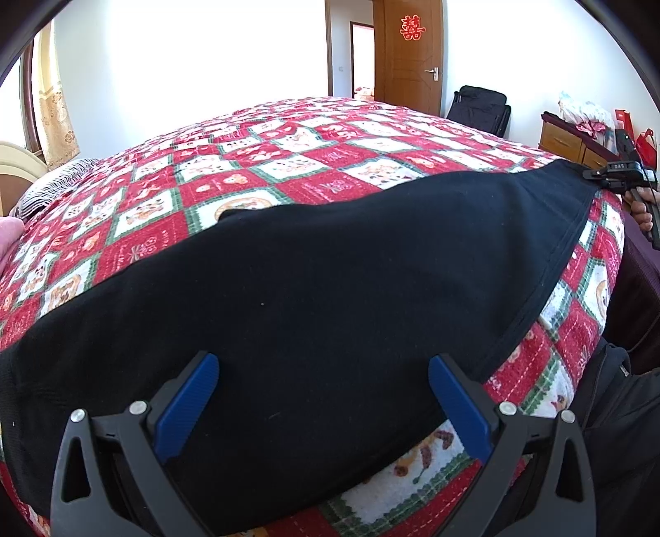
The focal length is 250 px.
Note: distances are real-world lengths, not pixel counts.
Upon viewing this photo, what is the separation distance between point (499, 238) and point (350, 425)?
0.565ft

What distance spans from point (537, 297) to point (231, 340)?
0.193 m

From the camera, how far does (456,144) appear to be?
16.56 inches

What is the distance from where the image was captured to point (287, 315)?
109mm

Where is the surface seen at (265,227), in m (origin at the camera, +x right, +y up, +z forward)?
(-0.030, 0.029, 0.131)

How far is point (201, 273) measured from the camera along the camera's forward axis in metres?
0.114

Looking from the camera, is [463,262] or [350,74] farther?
[350,74]

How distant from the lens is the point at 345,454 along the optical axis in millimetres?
82

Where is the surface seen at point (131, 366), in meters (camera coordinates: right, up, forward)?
(-0.089, -0.039, 0.088)

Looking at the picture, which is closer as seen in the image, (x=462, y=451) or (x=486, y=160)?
(x=462, y=451)

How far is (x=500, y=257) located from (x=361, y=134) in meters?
0.392

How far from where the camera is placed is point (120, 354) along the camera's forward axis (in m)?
0.090

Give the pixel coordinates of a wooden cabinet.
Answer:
(565, 141)

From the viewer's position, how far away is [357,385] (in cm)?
9.7

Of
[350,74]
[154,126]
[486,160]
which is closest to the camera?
[486,160]

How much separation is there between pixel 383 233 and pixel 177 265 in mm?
116

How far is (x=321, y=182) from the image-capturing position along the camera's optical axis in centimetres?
25.2

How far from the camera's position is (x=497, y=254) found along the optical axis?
15.1 centimetres
